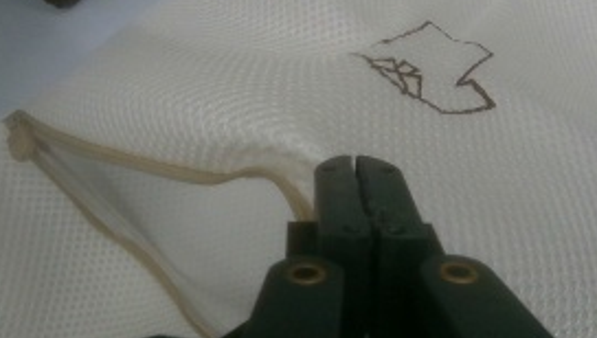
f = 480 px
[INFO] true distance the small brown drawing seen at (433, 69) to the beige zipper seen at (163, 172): 5.7 inches
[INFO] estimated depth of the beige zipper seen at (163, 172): 8.7 inches
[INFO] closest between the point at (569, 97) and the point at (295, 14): the point at (569, 97)
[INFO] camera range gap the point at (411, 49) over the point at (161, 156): 1.3 inches
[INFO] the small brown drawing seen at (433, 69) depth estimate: 9.7 inches
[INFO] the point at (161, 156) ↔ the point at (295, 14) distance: 4.6 inches
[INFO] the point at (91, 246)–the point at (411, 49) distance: 7.5 inches
